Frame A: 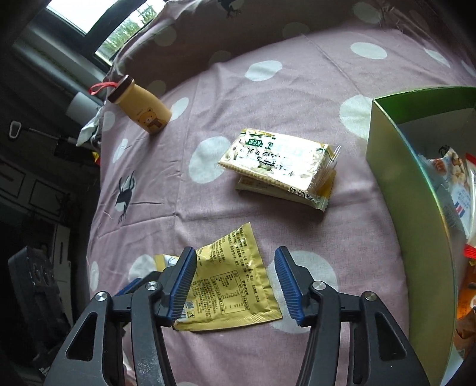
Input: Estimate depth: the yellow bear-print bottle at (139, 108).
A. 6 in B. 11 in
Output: B.
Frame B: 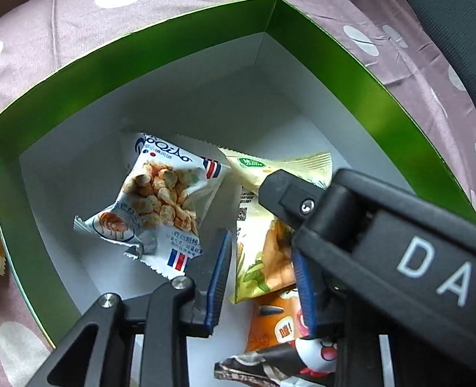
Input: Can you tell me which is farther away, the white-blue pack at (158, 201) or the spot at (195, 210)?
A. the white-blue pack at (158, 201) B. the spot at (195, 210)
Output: B.
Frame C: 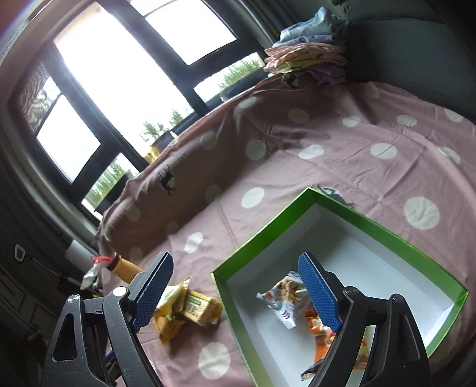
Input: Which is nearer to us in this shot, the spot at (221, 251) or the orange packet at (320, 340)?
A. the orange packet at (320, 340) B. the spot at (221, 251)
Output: A.
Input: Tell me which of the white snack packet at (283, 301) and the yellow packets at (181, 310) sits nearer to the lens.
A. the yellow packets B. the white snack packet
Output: B.
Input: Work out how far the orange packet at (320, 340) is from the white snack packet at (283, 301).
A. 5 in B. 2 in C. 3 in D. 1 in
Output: C.
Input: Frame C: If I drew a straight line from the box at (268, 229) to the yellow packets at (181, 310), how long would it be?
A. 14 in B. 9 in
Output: B.
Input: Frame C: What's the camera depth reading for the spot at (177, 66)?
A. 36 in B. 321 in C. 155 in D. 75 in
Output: A.
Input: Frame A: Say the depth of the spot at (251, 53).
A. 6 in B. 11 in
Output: B.
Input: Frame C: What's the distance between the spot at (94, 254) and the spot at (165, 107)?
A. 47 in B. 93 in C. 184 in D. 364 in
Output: A.
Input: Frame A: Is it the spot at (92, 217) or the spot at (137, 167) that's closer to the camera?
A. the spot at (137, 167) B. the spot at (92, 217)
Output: A.
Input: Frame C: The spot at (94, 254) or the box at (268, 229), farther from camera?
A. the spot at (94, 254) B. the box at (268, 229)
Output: A.
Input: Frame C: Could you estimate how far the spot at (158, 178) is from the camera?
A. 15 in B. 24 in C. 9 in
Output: B.
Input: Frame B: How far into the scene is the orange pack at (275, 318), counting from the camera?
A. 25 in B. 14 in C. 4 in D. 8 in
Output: C.
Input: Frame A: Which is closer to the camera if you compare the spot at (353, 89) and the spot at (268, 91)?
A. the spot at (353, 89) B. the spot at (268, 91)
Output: A.
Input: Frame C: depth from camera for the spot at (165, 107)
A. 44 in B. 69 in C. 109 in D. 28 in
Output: A.
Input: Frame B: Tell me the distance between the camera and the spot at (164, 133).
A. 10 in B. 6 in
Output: B.
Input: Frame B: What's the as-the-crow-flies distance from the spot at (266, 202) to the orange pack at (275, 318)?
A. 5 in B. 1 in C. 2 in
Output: C.
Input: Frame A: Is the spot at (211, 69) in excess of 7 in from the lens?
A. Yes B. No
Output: A.
